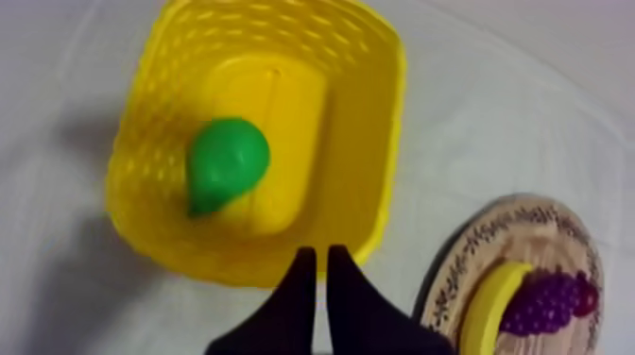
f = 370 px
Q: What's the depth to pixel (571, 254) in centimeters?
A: 39.9
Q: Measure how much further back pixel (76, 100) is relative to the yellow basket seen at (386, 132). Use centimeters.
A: 5.9
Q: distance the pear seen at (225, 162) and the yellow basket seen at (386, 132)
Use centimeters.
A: 12.6
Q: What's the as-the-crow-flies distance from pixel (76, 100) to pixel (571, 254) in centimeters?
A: 63.4
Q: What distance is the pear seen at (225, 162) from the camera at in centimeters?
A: 28.1
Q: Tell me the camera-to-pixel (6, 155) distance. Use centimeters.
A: 29.9
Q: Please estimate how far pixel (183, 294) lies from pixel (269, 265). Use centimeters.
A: 11.1
